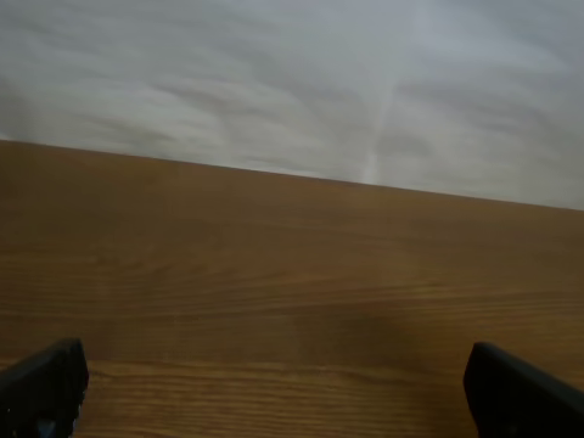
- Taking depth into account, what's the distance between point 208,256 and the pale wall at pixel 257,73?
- Approx. 11.6 inches
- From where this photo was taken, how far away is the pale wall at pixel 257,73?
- Approx. 22.3 inches
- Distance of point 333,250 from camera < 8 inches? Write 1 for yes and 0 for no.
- 0
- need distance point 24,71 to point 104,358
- Approx. 17.5 inches
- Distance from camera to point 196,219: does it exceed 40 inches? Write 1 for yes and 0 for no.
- 0
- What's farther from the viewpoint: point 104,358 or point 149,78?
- Point 149,78
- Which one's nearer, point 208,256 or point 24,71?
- Point 208,256
